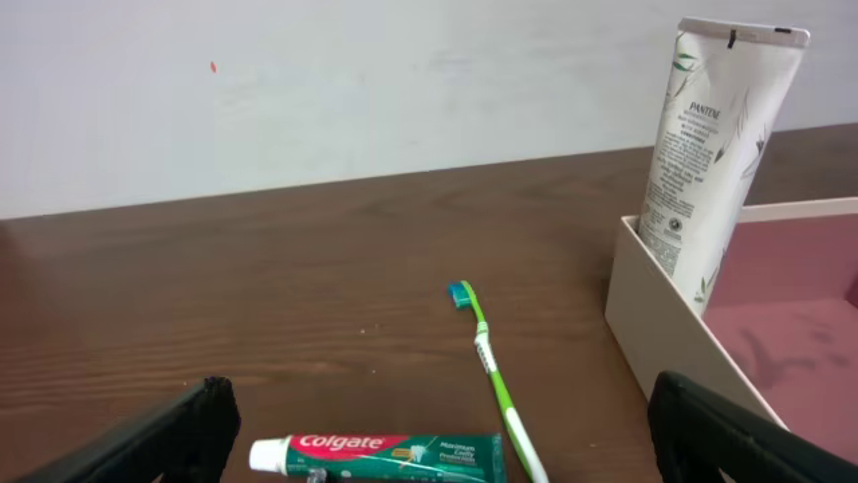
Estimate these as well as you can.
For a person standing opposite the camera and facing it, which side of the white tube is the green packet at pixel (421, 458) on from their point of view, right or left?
right

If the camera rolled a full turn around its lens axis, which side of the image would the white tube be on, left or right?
right

